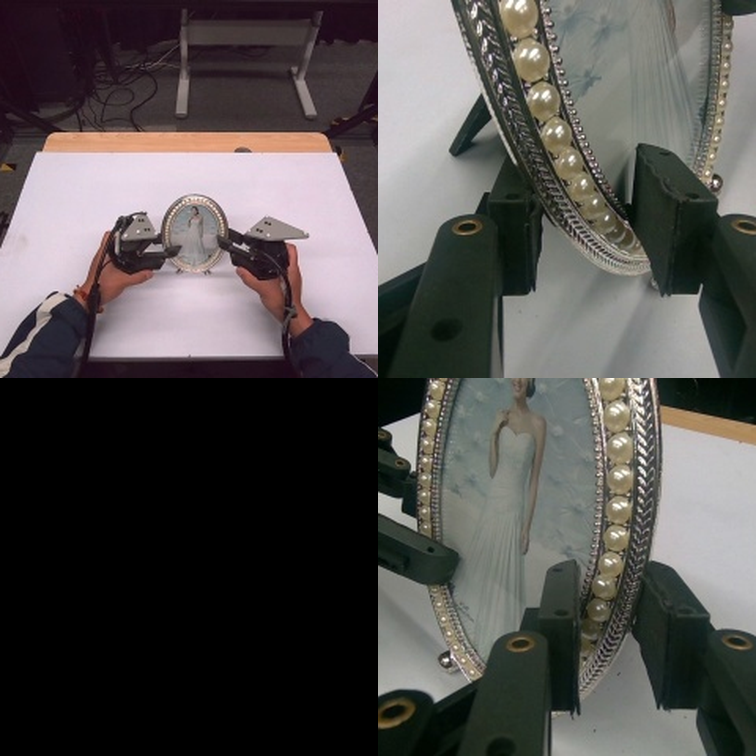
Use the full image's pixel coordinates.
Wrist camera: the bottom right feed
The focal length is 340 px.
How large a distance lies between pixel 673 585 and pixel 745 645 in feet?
0.075

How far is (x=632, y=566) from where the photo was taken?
0.085 metres

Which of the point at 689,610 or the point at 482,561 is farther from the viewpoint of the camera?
the point at 482,561

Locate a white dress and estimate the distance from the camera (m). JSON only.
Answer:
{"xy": [506, 528], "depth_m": 0.128}

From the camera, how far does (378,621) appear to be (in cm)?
21.9

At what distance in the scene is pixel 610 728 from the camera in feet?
0.525

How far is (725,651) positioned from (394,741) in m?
0.057

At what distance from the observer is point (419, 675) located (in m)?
0.189

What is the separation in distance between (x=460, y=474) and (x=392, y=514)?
18.9cm

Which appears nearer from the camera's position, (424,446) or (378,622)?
(424,446)

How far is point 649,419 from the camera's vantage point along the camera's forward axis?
0.258 feet

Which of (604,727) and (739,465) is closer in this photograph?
(604,727)

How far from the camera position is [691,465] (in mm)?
325

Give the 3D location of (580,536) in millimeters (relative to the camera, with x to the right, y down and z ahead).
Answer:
(4, -9, 99)

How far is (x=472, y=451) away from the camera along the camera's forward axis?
138 millimetres

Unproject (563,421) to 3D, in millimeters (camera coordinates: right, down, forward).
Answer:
(-1, -41, 95)

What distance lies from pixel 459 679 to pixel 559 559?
115mm

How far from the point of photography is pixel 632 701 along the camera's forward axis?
0.168 metres
